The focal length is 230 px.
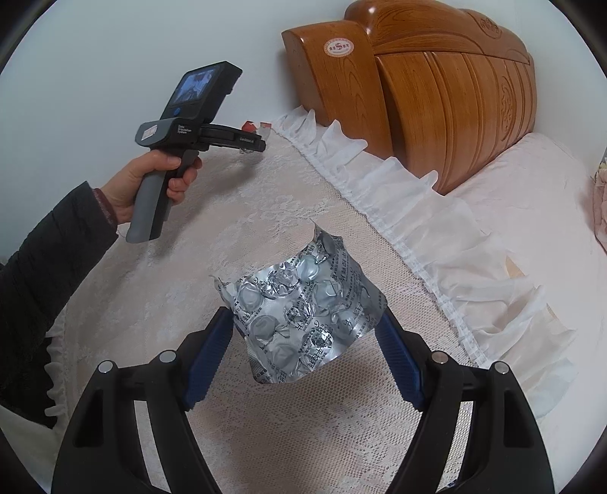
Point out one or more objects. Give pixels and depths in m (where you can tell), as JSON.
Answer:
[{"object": "empty silver pill blister sheet", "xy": [299, 312], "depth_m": 0.111}, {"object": "white ruffle", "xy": [436, 228], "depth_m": 0.200}, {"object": "carved wooden headboard", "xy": [436, 87], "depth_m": 0.354}, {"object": "wrapper", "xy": [250, 125]}]

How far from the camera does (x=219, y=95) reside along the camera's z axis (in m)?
0.19

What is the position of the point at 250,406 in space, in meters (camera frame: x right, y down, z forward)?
(-0.042, 0.126, 0.157)

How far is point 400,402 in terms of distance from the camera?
0.437 ft

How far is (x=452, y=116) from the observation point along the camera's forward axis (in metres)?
0.40

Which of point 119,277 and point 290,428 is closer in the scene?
point 290,428

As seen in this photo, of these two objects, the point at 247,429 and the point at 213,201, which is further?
the point at 213,201

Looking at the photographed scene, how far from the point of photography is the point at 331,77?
0.30 meters

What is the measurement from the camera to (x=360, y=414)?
0.448 ft

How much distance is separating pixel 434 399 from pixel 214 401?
0.18m

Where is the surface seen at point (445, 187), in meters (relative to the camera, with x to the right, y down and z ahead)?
(0.412, -0.182, 0.568)

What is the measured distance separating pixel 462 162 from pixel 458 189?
10.7 centimetres

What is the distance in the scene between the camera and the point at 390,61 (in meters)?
0.31

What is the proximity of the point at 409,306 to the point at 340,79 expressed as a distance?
0.36m

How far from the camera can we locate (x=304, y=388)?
158 mm

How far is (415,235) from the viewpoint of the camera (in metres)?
0.20

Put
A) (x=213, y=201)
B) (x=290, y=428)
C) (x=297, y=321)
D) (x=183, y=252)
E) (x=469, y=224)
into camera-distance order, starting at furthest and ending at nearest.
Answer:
(x=213, y=201)
(x=183, y=252)
(x=469, y=224)
(x=290, y=428)
(x=297, y=321)

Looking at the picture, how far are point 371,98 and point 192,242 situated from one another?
38.6cm
